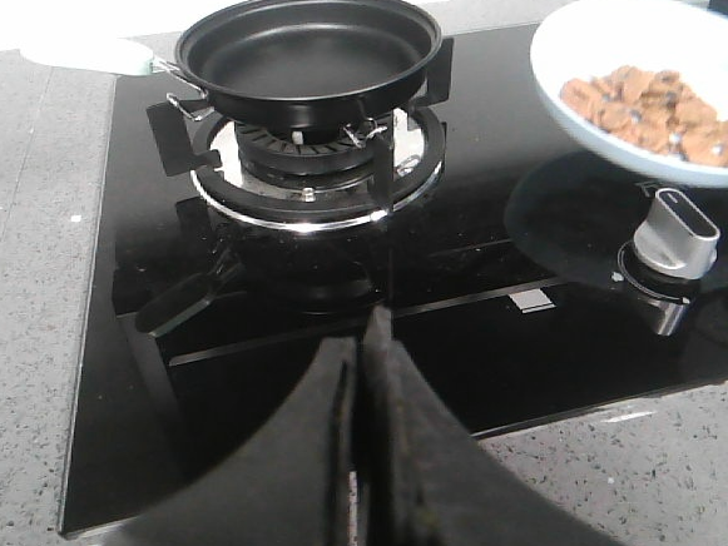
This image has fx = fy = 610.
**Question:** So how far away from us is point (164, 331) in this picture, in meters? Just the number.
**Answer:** 0.323

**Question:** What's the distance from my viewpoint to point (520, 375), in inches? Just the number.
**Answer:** 11.7

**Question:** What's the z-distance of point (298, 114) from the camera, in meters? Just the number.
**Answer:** 0.332

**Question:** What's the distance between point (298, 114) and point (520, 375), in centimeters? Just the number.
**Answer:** 17.8

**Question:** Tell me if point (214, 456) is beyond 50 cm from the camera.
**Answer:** Nope

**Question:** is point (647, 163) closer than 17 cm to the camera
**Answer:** Nope

